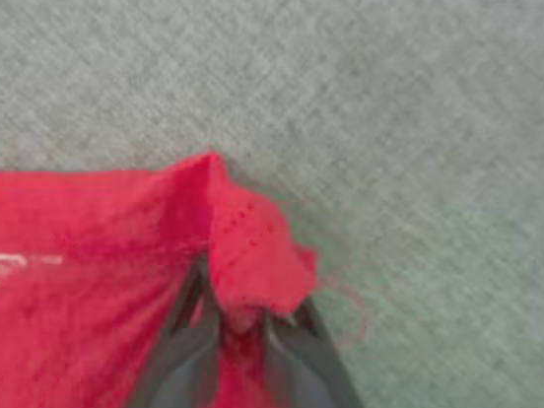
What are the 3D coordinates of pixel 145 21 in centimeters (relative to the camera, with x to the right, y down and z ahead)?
(-2.2, -3.2, 8.5)

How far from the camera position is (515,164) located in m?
0.094

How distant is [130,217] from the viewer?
3.29 inches

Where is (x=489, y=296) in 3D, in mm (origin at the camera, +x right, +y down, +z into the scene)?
(42, 18, 95)

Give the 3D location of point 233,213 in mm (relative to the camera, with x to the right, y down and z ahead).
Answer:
(-7, 2, 85)

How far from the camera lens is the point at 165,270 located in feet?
0.285

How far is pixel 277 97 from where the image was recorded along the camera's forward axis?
88 millimetres

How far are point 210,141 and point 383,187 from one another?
33mm

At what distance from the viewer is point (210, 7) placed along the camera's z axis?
3.39 inches

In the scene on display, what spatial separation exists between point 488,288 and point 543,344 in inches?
0.67

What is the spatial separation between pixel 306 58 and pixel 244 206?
0.029 metres

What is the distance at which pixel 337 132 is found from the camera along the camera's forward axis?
0.090 meters

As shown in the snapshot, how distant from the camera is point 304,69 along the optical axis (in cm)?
8.8

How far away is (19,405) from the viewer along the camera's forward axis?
8.3 cm

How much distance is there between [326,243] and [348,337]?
1.9cm

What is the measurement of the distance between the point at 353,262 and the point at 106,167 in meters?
0.048

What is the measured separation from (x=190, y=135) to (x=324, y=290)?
0.038 meters

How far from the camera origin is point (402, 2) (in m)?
0.091
